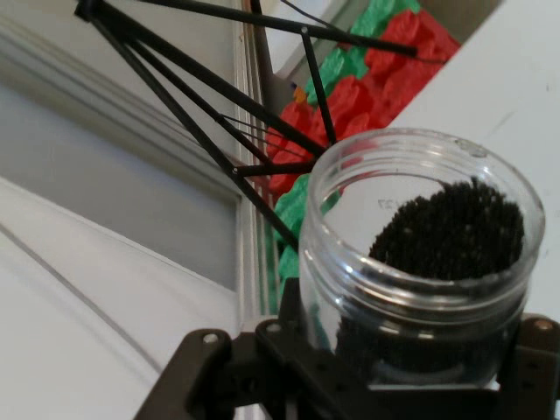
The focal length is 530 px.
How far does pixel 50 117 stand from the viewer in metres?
0.955

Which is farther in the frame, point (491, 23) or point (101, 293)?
point (101, 293)

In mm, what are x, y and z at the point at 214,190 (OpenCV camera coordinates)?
(-140, -44, 1132)

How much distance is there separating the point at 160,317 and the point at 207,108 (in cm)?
39.4

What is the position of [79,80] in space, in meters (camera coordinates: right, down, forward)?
(-0.374, -0.242, 0.993)

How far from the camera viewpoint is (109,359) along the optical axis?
27.03 inches

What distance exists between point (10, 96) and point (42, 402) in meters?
0.564

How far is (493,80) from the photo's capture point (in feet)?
1.992

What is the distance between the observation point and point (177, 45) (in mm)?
1745

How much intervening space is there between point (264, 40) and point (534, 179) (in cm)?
181.0

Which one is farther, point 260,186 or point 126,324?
point 260,186

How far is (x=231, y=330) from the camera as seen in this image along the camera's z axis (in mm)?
865

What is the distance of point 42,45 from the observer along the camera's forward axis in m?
0.981

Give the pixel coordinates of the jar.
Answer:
(420, 254)

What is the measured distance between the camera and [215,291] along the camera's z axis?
91.3 cm

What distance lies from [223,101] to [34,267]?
3.082 ft

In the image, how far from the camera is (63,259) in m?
0.747

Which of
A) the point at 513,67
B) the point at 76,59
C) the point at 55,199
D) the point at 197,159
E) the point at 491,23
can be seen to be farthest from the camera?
the point at 197,159
